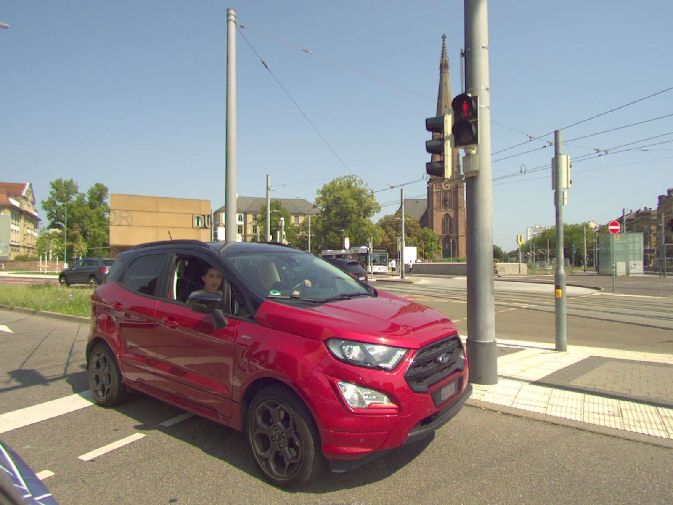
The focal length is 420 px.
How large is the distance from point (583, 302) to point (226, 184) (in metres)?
12.9

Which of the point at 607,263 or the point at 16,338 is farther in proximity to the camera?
the point at 607,263

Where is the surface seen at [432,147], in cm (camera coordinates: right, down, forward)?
(117, -124, 511)

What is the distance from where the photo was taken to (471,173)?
15.4 feet

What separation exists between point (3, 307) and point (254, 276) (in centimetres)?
1135

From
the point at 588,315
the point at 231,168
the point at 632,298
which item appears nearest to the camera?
the point at 231,168

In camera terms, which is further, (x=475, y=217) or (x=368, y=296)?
(x=475, y=217)

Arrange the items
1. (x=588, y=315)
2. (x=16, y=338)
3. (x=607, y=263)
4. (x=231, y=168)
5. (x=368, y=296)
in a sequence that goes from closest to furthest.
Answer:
1. (x=368, y=296)
2. (x=16, y=338)
3. (x=231, y=168)
4. (x=588, y=315)
5. (x=607, y=263)

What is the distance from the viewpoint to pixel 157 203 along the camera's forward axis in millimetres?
41266

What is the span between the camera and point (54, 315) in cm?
1028

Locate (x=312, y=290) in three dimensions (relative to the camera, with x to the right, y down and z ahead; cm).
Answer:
(-25, 38, 433)

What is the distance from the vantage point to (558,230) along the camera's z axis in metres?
6.64

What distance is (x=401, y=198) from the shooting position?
34.0m

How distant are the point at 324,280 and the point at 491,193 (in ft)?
7.03

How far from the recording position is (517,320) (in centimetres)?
1035

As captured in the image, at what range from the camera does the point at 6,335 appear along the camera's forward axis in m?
8.31

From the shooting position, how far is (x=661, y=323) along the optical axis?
934cm

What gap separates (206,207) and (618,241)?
41414 mm

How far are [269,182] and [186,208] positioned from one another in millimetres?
17293

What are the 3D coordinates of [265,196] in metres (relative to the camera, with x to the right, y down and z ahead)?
(-5.18, -3.96, 30.45)

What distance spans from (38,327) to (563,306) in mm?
10513

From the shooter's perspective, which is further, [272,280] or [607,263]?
[607,263]

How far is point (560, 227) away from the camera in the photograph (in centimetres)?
670
